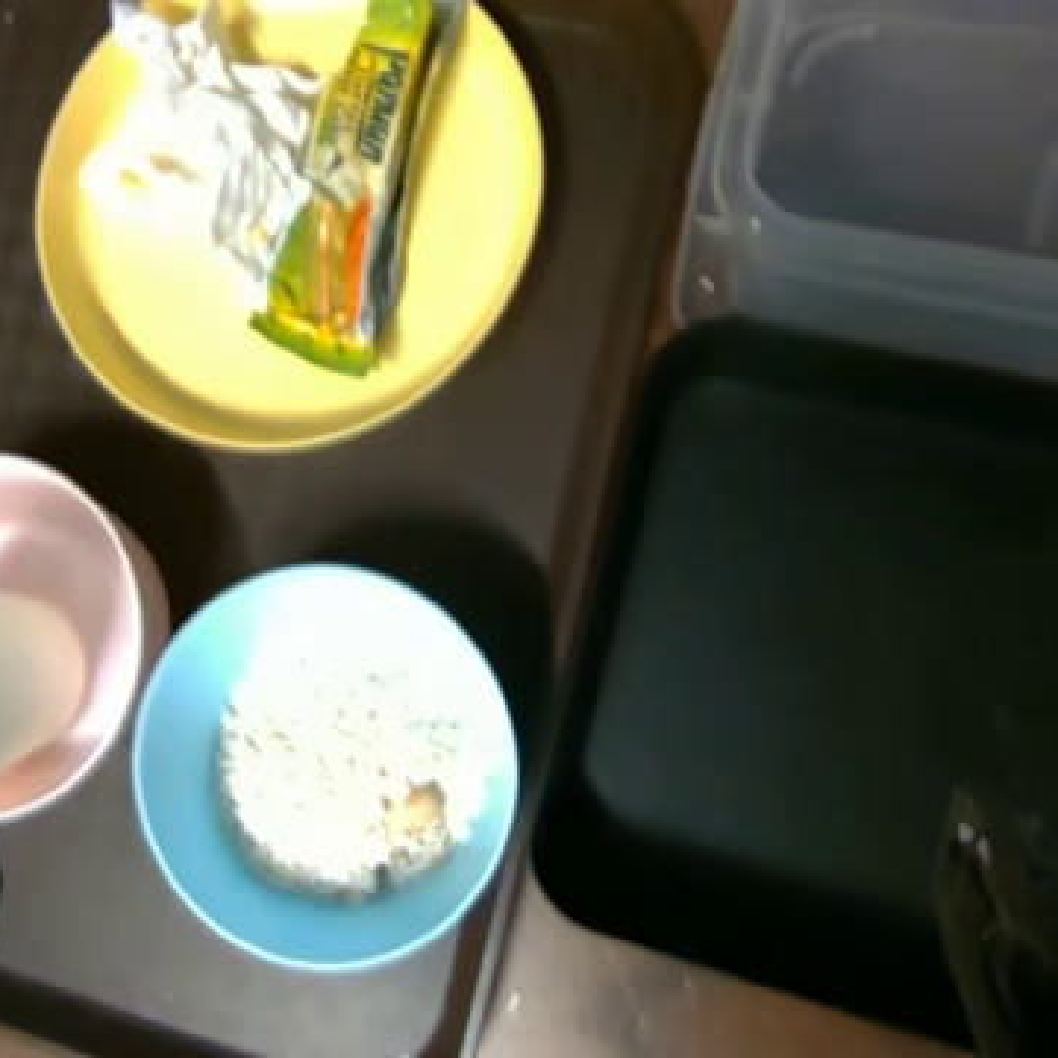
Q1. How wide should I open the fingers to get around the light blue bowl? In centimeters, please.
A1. 12.1

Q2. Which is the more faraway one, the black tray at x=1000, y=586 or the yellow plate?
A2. yellow plate

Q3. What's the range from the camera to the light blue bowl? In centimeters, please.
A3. 31.6

